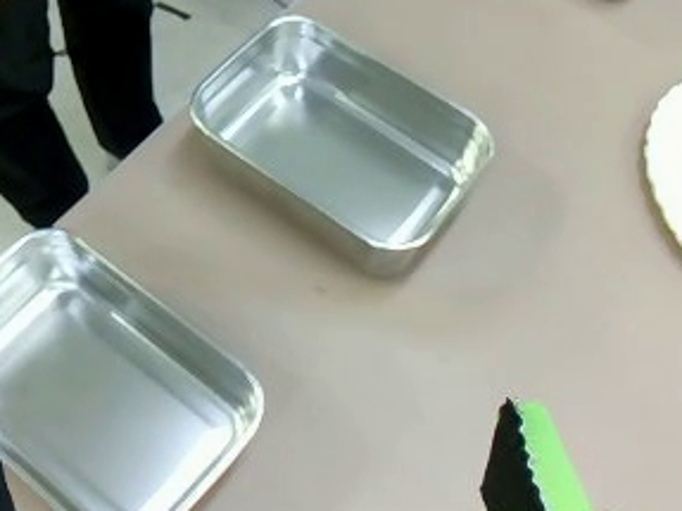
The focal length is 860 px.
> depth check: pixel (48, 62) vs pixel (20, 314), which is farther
pixel (48, 62)
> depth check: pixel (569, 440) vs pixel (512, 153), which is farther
pixel (512, 153)
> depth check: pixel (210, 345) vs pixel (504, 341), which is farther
pixel (504, 341)
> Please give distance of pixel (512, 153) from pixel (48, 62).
29.5 inches
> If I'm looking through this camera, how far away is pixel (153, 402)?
20.2 inches
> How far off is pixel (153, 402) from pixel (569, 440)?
10.3 inches
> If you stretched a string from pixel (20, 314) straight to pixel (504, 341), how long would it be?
12.4 inches
